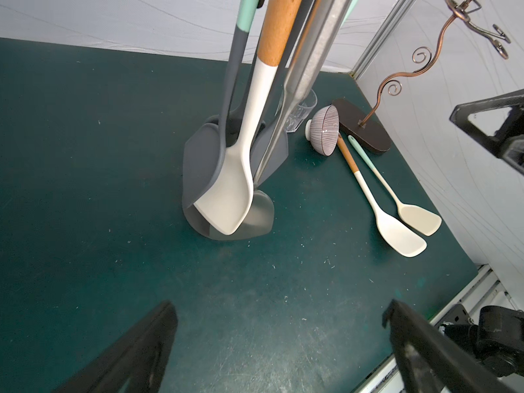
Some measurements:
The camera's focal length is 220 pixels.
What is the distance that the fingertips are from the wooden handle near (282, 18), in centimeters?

15.3 centimeters in a straight line.

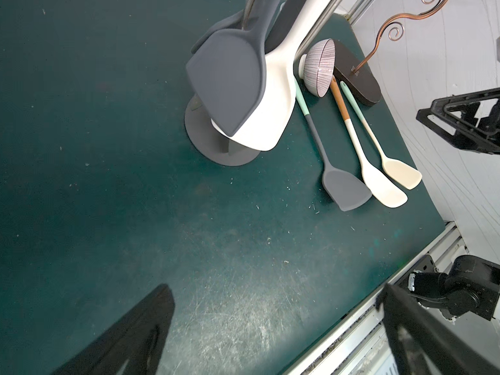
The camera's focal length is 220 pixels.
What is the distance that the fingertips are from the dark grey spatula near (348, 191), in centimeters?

35.2 centimeters in a straight line.

